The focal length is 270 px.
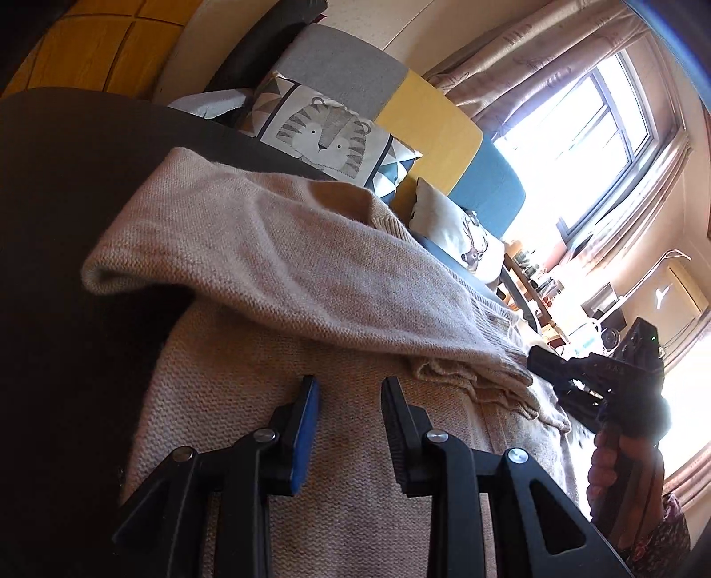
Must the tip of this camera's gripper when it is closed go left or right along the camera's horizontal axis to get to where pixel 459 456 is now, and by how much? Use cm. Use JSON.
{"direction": "right", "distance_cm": 3.2}

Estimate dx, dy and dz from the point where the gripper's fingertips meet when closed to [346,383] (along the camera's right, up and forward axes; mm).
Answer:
(-2, -3, 5)

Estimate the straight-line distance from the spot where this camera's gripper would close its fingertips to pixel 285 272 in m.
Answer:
0.063

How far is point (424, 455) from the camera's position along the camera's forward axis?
7.3 centimetres

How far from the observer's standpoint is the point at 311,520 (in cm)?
8.1

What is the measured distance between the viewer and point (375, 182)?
702mm

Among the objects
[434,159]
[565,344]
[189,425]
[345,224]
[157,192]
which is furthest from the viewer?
[565,344]

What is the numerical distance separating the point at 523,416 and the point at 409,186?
0.784 meters

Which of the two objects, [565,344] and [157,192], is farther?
[565,344]

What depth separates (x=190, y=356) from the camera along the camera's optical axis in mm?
99

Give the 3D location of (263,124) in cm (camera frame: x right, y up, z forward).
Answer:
(-22.2, 47.6, 55.5)

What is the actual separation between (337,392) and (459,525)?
93mm

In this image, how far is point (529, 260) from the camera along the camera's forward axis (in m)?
1.309

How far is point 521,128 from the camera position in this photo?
0.941 meters

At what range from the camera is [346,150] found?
644 millimetres

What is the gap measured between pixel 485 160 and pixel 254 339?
3.550 feet

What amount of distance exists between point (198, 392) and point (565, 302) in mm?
1892

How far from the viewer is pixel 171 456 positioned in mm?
62

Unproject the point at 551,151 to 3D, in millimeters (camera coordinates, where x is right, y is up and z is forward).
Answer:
(1144, 901, 1031)

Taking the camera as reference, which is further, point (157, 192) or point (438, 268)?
point (438, 268)

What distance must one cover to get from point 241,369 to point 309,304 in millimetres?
44

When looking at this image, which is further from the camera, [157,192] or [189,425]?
[157,192]

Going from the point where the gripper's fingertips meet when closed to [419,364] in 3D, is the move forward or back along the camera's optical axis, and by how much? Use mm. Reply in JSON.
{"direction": "forward", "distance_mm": 30}

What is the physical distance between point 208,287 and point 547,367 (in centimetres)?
28.1

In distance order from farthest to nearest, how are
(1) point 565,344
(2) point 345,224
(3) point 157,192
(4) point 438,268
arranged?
(1) point 565,344
(4) point 438,268
(2) point 345,224
(3) point 157,192

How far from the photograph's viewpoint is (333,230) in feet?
0.586

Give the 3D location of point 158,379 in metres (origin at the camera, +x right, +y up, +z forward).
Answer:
(-0.074, -0.027, 0.084)
